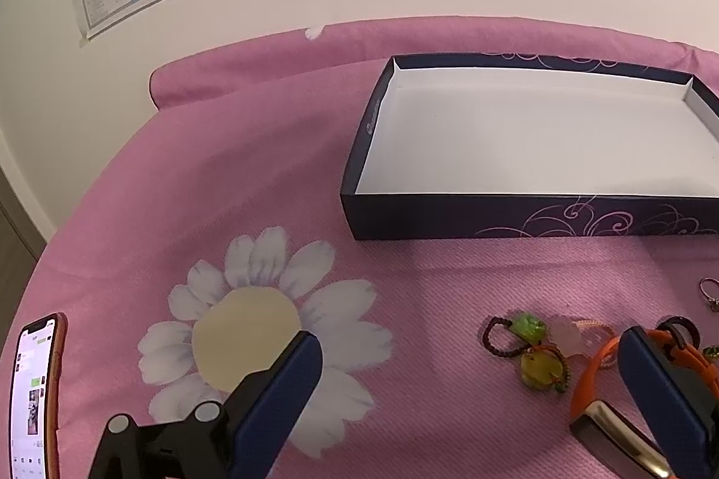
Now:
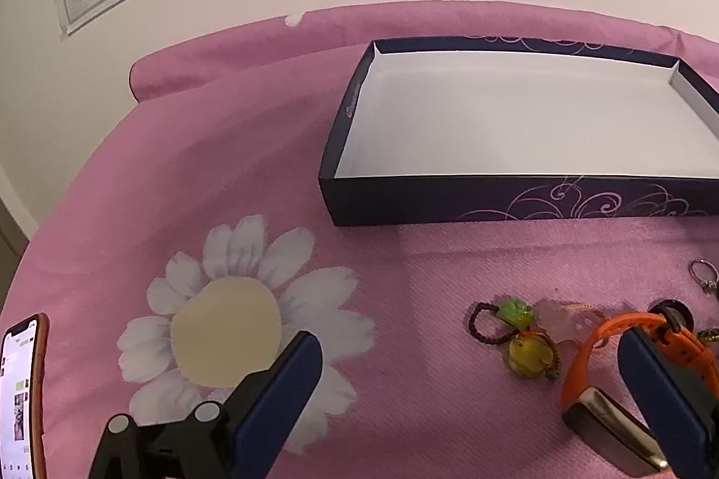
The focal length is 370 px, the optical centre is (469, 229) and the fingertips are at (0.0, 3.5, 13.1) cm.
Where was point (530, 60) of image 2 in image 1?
[546, 77]
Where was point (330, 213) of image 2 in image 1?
[351, 228]
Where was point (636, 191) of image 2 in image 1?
[647, 211]
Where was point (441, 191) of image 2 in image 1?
[458, 209]
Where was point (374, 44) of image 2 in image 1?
[393, 59]
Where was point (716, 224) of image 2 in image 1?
out of view
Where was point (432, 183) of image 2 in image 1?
[449, 201]
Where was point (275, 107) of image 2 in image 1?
[296, 121]
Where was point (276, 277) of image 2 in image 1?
[298, 287]
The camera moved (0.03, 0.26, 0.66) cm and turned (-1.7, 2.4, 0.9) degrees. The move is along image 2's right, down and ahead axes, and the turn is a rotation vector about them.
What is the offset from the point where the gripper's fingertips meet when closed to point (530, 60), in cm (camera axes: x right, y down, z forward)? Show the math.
Match in image 1: (546, 77)
Lens distortion: too large to triangulate
Depth by eye ≈ 29.7 cm
Right of the camera ≈ 5.4 cm
Down from the camera ≈ -14.8 cm
From the fingertips = (right, down, depth) - fingertips = (5.4, -14.8, 29.7) - (0.0, 3.5, 13.1) = (5.4, -18.3, 16.6) cm
Between the fingers? no
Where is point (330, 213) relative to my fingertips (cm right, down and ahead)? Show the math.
Match in image 1: (351, 228)
Lens distortion: small
Without the rotation = (351, 228) rotated by (1.7, -2.4, -0.9) degrees = (334, 219)
Disparity in y = 219 - 213 = 6 px, too small to triangulate
Depth by eye ≈ 17.4 cm
Right of the camera ≈ -6.8 cm
Down from the camera ≈ -0.8 cm
From the fingertips = (right, down, depth) - fingertips = (-6.8, -0.8, 17.4) - (0.0, 3.5, 13.1) = (-6.8, -4.3, 4.3) cm
Between the fingers? no
